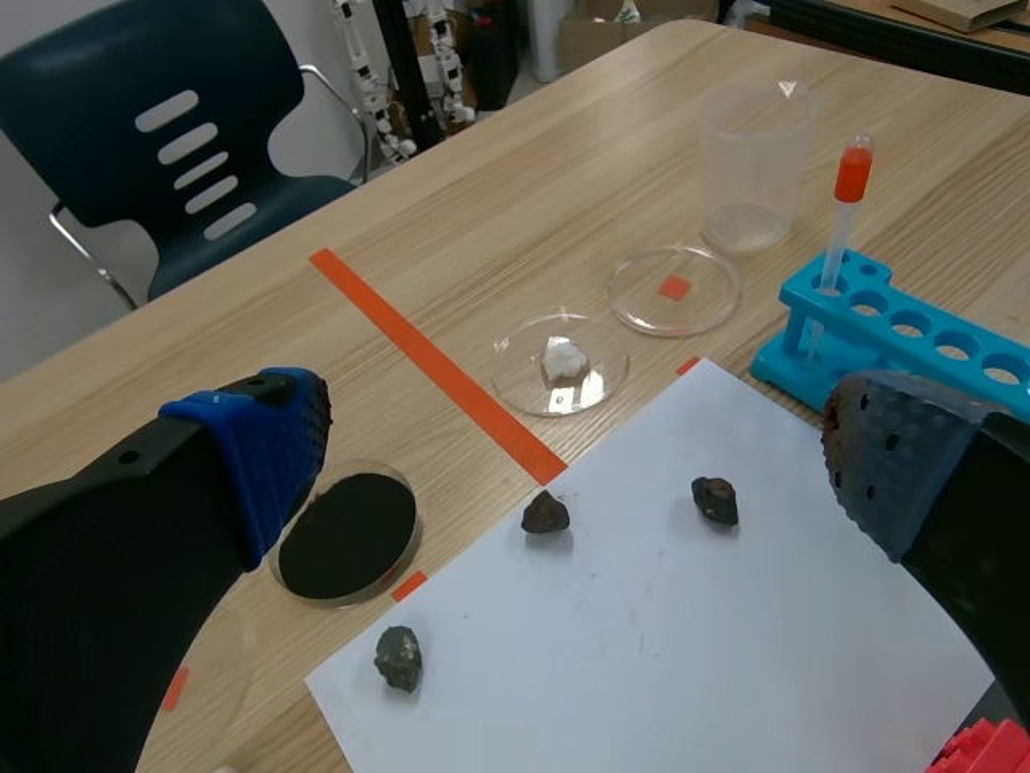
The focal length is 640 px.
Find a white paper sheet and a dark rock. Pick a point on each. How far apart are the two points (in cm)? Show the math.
White paper sheet: pixel (641, 640), depth ≈ 29.9 cm
Dark rock: pixel (398, 656), depth ≈ 29.3 cm
Difference in the image plane ≈ 11.4 cm
Depth difference = 29.9 - 29.3 = 0.6 cm
Total distance = √(difference in the image plane² + depth difference²) = √(11.4² + 0.6²) = 11.4 cm
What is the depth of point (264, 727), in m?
0.30
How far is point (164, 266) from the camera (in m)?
1.10
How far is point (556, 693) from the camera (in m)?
0.29
